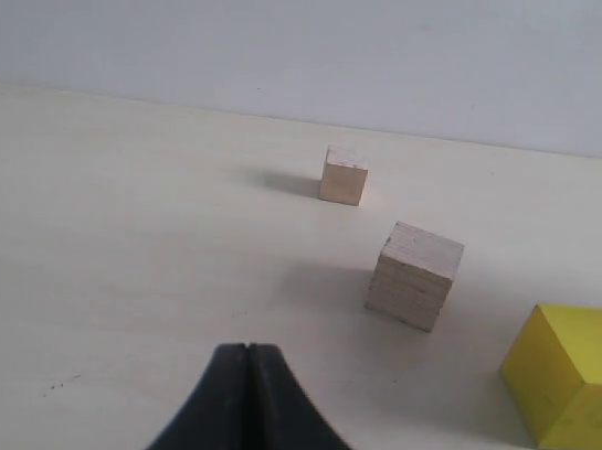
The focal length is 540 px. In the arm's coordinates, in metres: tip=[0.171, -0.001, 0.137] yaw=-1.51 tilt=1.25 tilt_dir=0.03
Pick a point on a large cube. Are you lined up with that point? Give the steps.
Large cube: at (551, 368)
Going straight down, the gripper lands: below the picture
Gap right in the picture ≈ 0.182 m
Gap up in the picture ≈ 0.120 m
Picture right, in the arm's axes = (cos(yaw), sin(yaw)) = (cos(-1.51), sin(-1.51)) = (0.061, -0.998)
Picture up, in the arm's axes = (-sin(yaw), cos(yaw)) = (0.998, 0.061)
Move = gap right × picture right + gap up × picture up = 0.182 × (0.061, -0.998) + 0.120 × (0.998, 0.061) = (0.131, -0.174) m
New position = tip + move = (0.171, -0.001) + (0.131, -0.174) = (0.302, -0.175) m
Length of the move = √(0.131² + (-0.174)²) = 0.218 m
Lined up (within 0.02 m)? 0.218 ≥ 0.02, so no
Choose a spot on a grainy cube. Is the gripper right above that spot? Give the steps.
Grainy cube: at (345, 171)
Going straight down, the gripper lands: below the picture
Gap right in the picture ≈ 0.103 m
Gap up in the picture ≈ 0.354 m
Picture right, in the arm's axes = (cos(yaw), sin(yaw)) = (cos(-1.51), sin(-1.51)) = (0.061, -0.998)
Picture up, in the arm's axes = (-sin(yaw), cos(yaw)) = (0.998, 0.061)
Move = gap right × picture right + gap up × picture up = 0.103 × (0.061, -0.998) + 0.354 × (0.998, 0.061) = (0.360, -0.081) m
New position = tip + move = (0.171, -0.001) + (0.360, -0.081) = (0.531, -0.082) m
Length of the move = √(0.360² + (-0.081)²) = 0.369 m
Lined up (within 0.02 m)? 0.369 ≥ 0.02, so no
